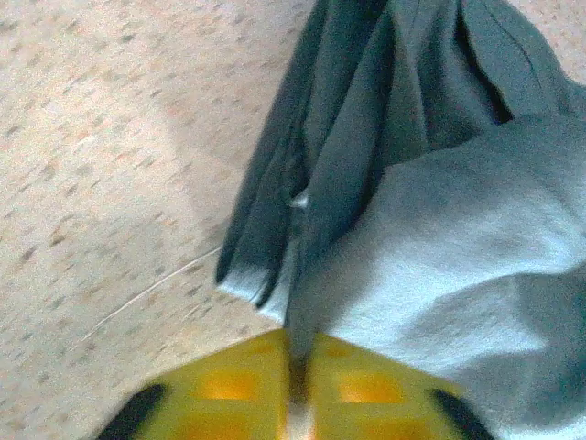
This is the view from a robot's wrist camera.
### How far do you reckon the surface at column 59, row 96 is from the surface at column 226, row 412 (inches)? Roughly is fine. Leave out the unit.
5

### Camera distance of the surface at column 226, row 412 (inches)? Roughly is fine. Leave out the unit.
2

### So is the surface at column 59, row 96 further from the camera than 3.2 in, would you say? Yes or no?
yes

